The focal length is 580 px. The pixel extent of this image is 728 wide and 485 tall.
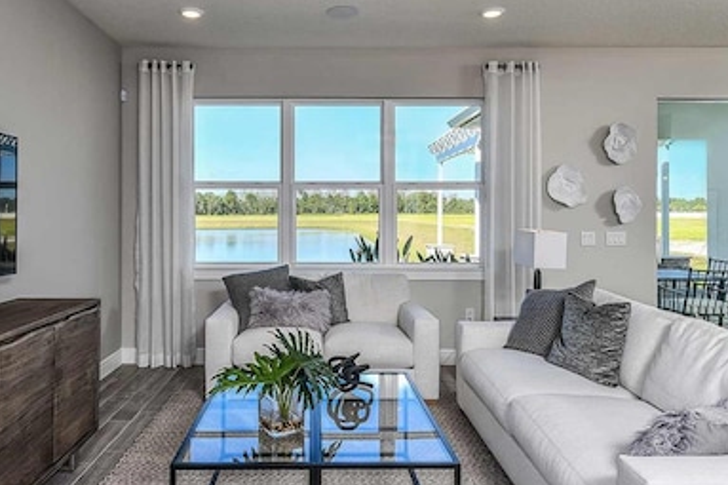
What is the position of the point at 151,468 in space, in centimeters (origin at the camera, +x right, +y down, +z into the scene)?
(-107, 113, 289)

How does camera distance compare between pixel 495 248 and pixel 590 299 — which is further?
pixel 495 248

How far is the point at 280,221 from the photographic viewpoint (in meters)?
4.99

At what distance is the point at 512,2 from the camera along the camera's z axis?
3.85 metres

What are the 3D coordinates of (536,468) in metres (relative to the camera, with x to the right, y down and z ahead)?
(0.66, 0.86, 2.34)

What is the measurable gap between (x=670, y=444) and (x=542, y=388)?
3.15ft

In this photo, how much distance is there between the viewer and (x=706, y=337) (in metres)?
2.62

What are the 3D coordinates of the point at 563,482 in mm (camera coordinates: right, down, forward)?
(661, 799, 2055)

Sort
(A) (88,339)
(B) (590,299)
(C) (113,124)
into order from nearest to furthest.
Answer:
(A) (88,339)
(B) (590,299)
(C) (113,124)

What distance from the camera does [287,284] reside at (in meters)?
4.45

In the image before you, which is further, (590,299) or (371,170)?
(371,170)

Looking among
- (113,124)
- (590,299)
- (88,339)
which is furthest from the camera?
(113,124)

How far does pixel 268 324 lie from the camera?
4.01m

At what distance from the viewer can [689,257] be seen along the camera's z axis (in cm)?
535

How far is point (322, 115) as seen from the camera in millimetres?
4973

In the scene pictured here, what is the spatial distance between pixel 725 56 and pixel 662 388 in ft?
12.4

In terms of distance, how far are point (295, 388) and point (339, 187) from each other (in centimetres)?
286

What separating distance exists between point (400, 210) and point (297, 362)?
287 cm

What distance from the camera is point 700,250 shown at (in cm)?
535

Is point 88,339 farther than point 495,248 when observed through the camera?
No

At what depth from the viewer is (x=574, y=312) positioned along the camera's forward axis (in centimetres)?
328

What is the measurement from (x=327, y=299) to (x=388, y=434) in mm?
1948

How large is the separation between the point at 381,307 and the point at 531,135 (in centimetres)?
195
